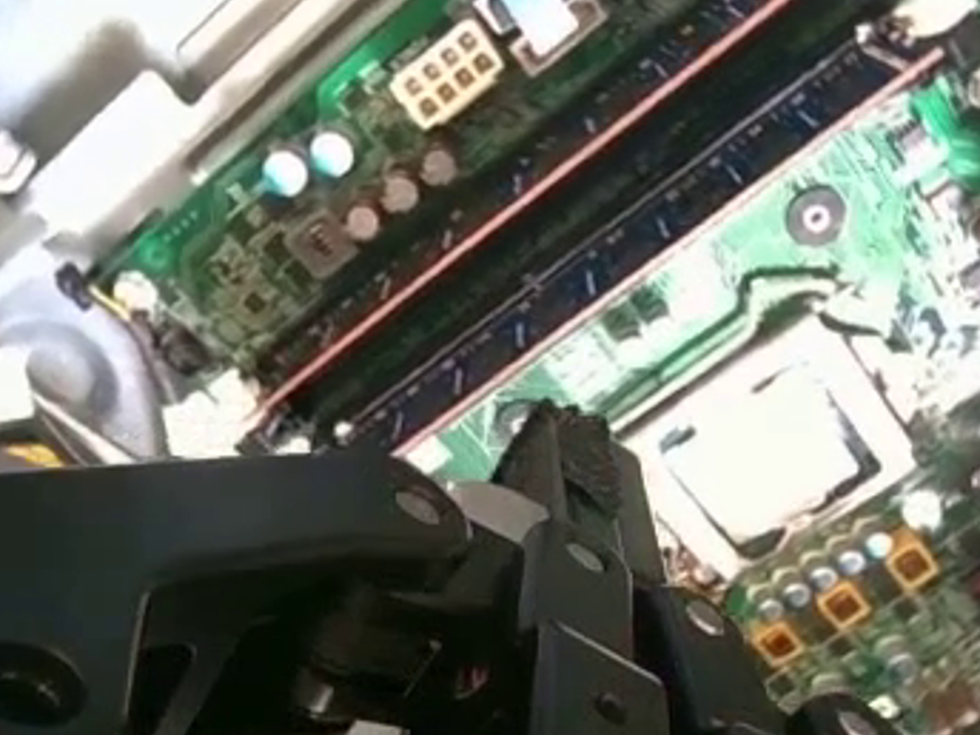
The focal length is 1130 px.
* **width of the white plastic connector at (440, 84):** 12 mm
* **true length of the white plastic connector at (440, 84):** 19 mm
